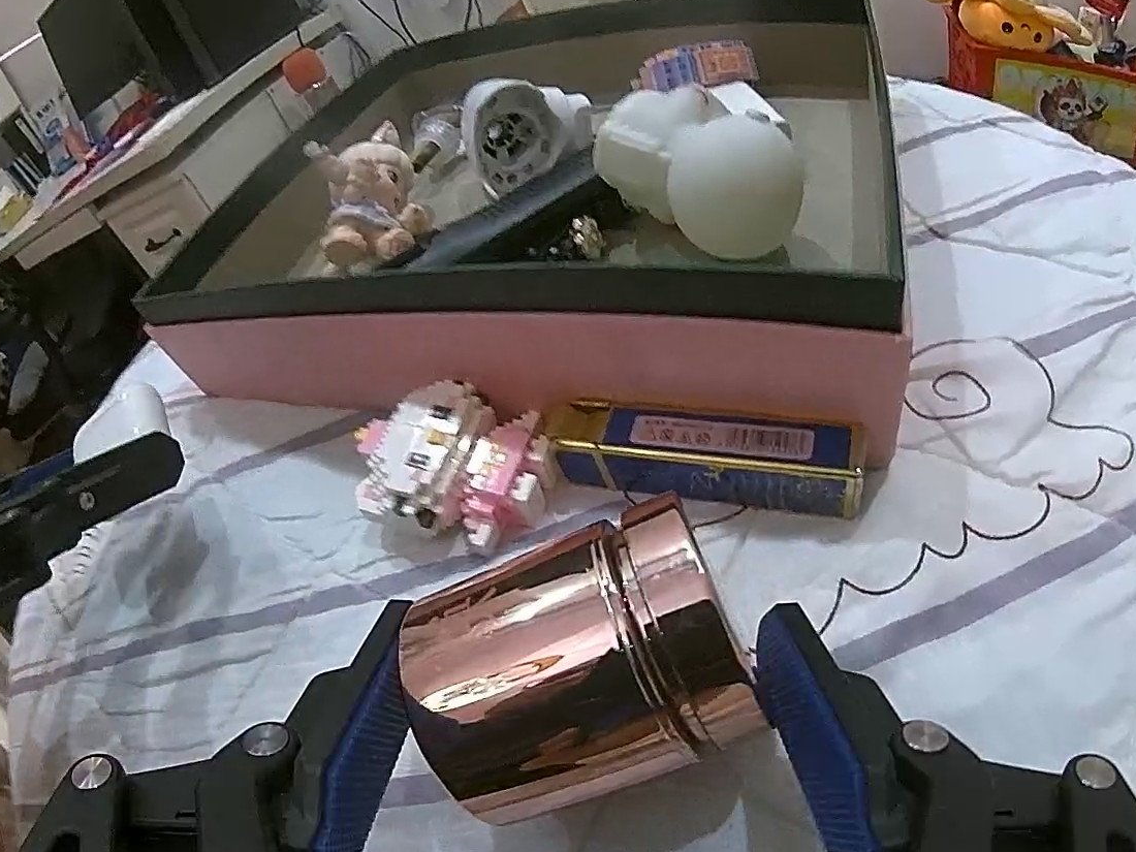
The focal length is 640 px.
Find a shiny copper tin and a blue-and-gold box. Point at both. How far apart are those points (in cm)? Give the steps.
Shiny copper tin: pixel (576, 671), depth ≈ 8.9 cm
Blue-and-gold box: pixel (707, 456), depth ≈ 14.9 cm
Offset in the image plane ≈ 4.3 cm
Depth offset = 14.9 - 8.9 = 6.0 cm
Straight-line distance = √(offset in the image plane² + depth offset²) = √(4.3² + 6.0²) = 7.4 cm
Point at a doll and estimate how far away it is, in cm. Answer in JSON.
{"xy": [375, 219], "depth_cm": 24.5}
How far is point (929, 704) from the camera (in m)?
0.115
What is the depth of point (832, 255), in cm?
19.6
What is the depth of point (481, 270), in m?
0.145
